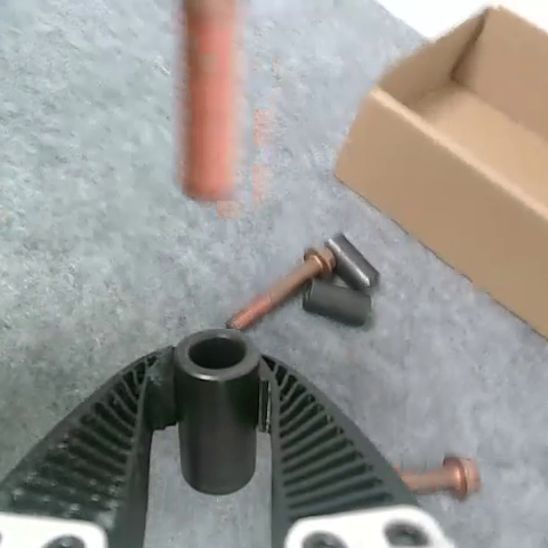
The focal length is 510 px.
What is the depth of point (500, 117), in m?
0.43
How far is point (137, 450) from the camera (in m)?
0.10
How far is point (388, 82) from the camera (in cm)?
32.8
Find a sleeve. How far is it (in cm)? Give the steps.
Location: (215, 438)
Edge pixels: (217, 330), (217, 494)
Size in the image = 494 - 330 = 164 px
Real size ~ 4.2 cm
Distance = focal length * real size / size in the image = 510 * 4.2 / 164 = 13.1 cm
